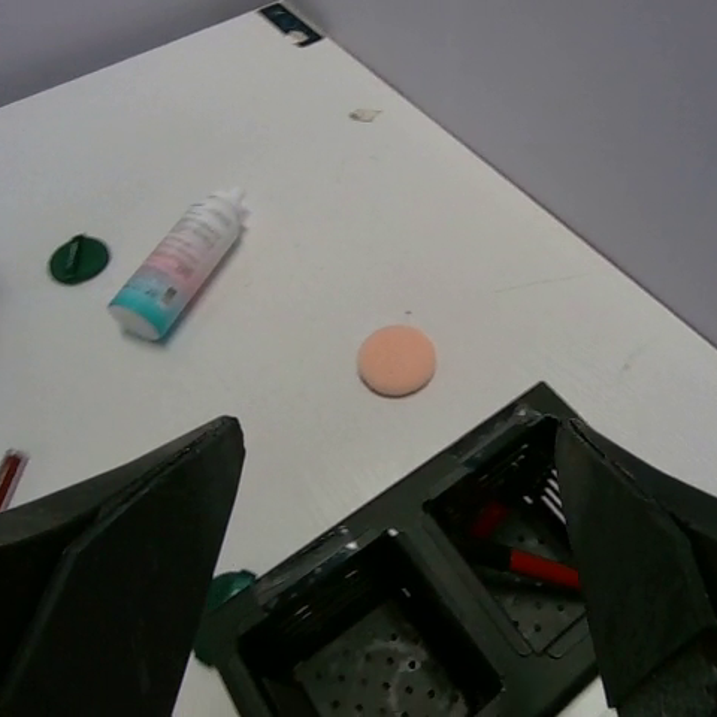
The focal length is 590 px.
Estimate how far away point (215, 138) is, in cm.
59.8
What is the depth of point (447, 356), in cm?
45.0
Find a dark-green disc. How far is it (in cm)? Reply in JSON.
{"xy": [82, 257], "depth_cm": 50.4}
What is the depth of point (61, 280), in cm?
49.4
